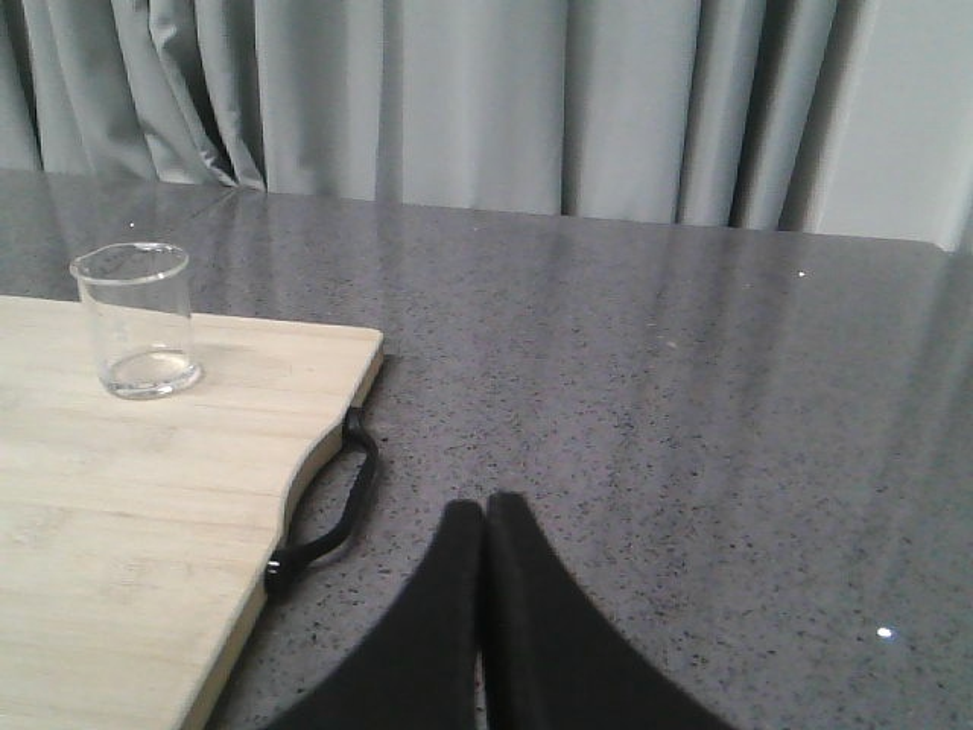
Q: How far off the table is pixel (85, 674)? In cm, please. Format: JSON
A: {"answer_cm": 1.8}
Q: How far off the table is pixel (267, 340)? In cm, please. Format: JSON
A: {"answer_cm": 1.6}
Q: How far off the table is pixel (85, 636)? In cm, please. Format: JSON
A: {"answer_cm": 1.8}
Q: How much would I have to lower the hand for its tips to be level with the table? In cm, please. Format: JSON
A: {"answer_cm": 11.6}
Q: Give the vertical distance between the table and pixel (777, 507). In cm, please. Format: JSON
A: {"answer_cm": 0.0}
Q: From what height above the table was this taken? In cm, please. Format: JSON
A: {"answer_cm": 19.6}
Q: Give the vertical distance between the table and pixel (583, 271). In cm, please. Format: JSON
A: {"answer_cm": 0.0}
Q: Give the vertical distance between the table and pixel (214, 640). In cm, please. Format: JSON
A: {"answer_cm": 1.8}
